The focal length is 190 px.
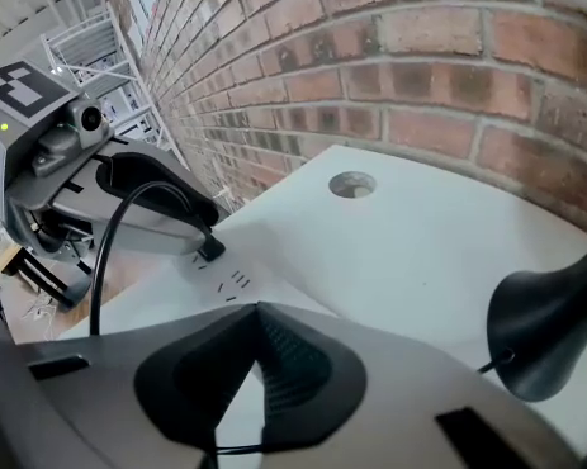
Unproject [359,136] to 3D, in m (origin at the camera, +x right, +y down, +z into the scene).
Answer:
(0.109, -0.152, 0.277)

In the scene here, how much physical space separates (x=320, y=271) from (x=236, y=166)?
674 mm

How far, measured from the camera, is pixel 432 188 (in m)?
0.200

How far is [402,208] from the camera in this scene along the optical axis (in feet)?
0.627

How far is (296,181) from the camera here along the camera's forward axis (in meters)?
0.262

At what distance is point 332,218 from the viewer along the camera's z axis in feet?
0.664

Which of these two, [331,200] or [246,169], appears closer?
[331,200]

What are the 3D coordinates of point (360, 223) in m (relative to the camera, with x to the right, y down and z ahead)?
(0.067, -0.010, 0.190)

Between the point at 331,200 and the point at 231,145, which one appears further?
the point at 231,145

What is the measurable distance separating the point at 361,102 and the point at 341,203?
16.0 cm

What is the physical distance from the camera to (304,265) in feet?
0.559

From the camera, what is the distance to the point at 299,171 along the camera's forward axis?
28.0 centimetres

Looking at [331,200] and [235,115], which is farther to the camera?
[235,115]

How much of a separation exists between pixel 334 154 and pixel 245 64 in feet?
0.949

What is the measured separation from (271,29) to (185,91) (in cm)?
63.1

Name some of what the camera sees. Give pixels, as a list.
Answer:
- white power strip [251,265]

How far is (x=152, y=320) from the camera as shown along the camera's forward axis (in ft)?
0.478

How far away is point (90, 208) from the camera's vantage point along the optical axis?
0.069m
